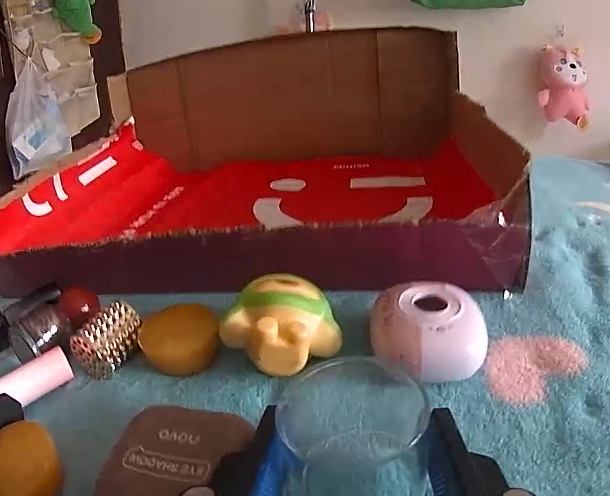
depth from camera for the point at (x=317, y=31)
Roughly is fine. Answer: Somewhere near 38 cm.
Report the depth value at the point at (x=584, y=39). Roughly is fine. Answer: 95 cm, roughly.
How much distance separates the camera from the point at (x=146, y=481)? Roughly is fine. Answer: Looks like 10 cm.
What's the distance from my viewpoint to the point at (x=9, y=219)? Roughly is fine. Answer: Roughly 28 cm.
Camera-to-point at (x=416, y=167) range? Roughly is fine. Answer: I'd say 39 cm.
Guess how far the point at (x=339, y=10) is from the lens. Roughly is fine. Answer: Somewhere near 112 cm.
Range to the point at (x=110, y=65)? Roughly is fine. Answer: Maybe 125 cm.
